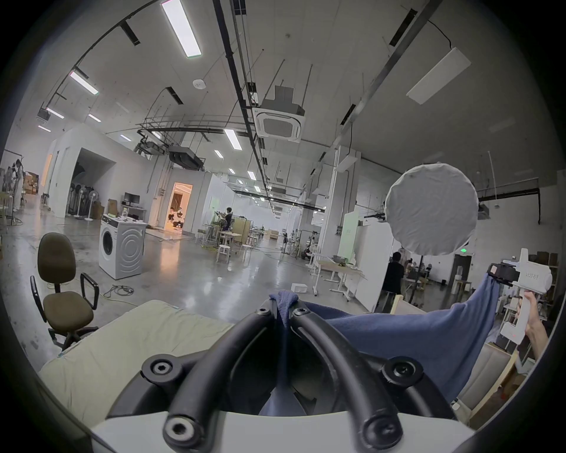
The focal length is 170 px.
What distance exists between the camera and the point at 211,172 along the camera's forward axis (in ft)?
22.140

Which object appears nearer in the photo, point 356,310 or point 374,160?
point 356,310

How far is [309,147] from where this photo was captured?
677.1 cm

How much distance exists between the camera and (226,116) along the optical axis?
17.704ft

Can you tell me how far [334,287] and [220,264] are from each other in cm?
317.1

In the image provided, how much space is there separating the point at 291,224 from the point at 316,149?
12.080 ft

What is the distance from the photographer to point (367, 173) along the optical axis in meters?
6.596

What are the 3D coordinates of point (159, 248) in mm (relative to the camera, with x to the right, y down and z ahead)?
(-3511, 594, 3903)

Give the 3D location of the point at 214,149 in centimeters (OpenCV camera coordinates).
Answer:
(-331.8, -376.8, 714.9)

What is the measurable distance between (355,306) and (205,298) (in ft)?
9.325

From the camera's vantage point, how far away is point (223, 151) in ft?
23.539

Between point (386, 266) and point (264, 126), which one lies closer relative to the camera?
point (386, 266)

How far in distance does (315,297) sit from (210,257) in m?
3.176

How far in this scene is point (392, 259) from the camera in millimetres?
3068

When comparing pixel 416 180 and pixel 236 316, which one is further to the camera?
pixel 236 316

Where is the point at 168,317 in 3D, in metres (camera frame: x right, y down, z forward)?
(-0.769, 0.608, 0.849)

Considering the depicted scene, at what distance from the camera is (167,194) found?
6.438 metres

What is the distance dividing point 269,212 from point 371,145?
5415mm

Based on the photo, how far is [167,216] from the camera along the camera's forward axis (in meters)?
6.404

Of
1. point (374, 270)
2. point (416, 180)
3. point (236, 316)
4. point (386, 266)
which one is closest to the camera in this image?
point (416, 180)

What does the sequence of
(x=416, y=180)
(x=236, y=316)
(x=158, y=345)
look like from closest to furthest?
(x=158, y=345), (x=416, y=180), (x=236, y=316)

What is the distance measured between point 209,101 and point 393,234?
6697 millimetres

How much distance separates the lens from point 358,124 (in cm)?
455.0
